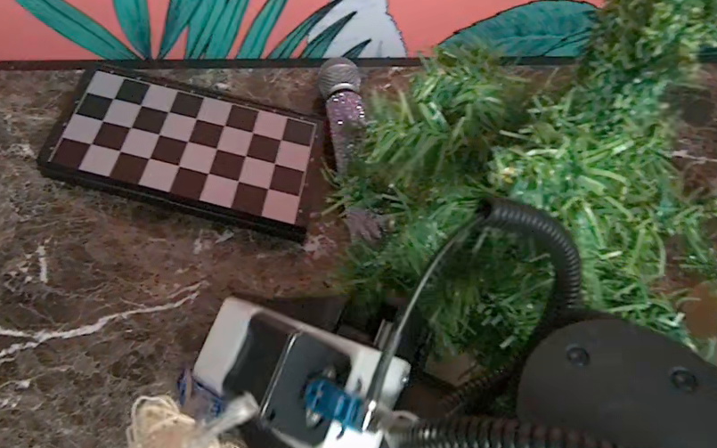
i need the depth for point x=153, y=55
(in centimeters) 72.1 centimeters.
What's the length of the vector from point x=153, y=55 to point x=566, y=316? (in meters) 0.642 meters.
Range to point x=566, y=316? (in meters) 0.223 meters.
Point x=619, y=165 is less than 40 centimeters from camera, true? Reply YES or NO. YES.
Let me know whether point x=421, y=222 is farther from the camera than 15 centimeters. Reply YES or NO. YES.
